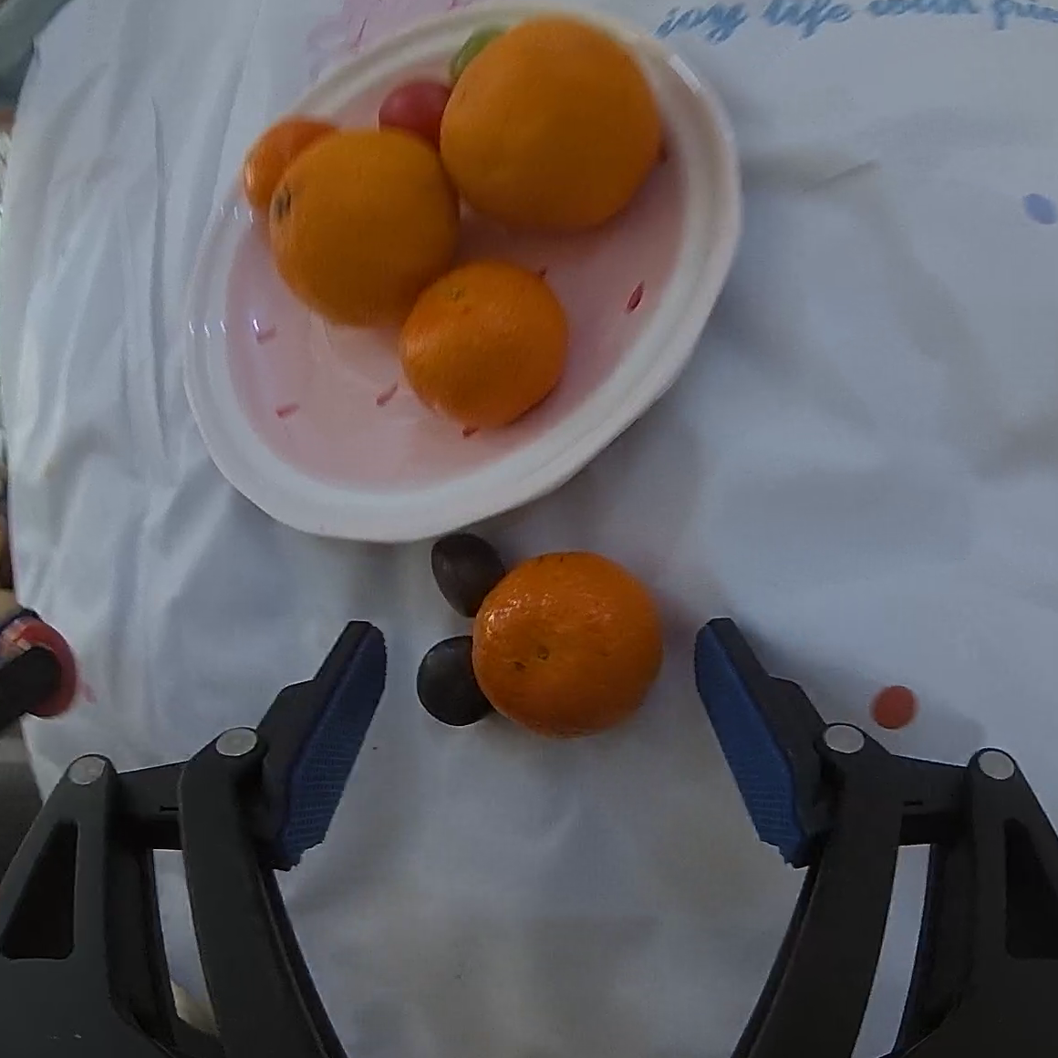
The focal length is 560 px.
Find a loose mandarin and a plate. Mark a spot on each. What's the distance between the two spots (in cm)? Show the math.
Loose mandarin: pixel (568, 643), depth ≈ 11.3 cm
Plate: pixel (472, 500), depth ≈ 13.4 cm
Offset across the image ≈ 3.6 cm
Depth offset = 13.4 - 11.3 = 2.1 cm
Total distance = sqrt(offset across the image^2 + depth offset^2) = sqrt(3.6^2 + 2.1^2) = 4.2 cm
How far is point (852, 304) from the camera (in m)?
0.117
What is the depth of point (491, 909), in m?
0.128
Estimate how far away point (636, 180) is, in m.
0.130
